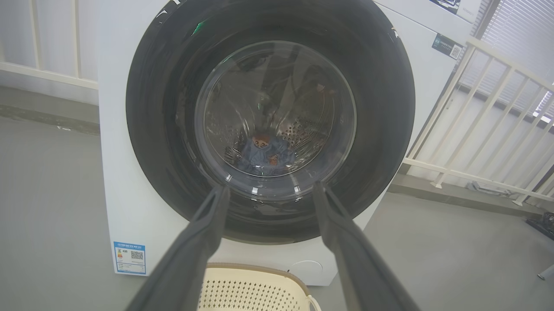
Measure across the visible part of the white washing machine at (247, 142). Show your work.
Actual size ≈ 53.4 cm
Edges: (101, 142), (412, 142)
Size in pixels = 412 - 101 = 311 px
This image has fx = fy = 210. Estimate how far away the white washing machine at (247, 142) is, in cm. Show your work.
Depth = focal length × actual size / size in pixels = 210 × 53.4 / 311 = 36.1 cm
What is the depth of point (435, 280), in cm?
74.2
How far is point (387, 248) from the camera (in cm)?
84.8
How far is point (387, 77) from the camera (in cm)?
32.3
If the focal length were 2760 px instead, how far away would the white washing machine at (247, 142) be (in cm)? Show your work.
Depth = focal length × actual size / size in pixels = 2760 × 53.4 / 311 = 473.9 cm
